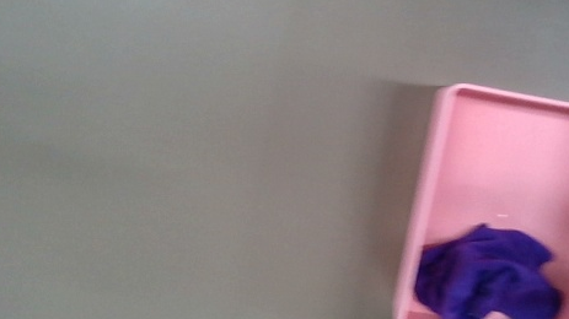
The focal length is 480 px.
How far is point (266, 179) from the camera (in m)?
0.598
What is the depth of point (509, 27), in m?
0.557
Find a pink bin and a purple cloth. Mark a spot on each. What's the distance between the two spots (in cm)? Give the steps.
Pink bin: pixel (567, 173), depth ≈ 59.8 cm
Purple cloth: pixel (479, 274), depth ≈ 56.8 cm
Difference across the image ≈ 16.9 cm
Depth difference = 59.8 - 56.8 = 3.0 cm
Distance = √(difference across the image² + depth difference²) = √(16.9² + 3.0²) = 17.2 cm
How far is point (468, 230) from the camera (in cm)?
61.3
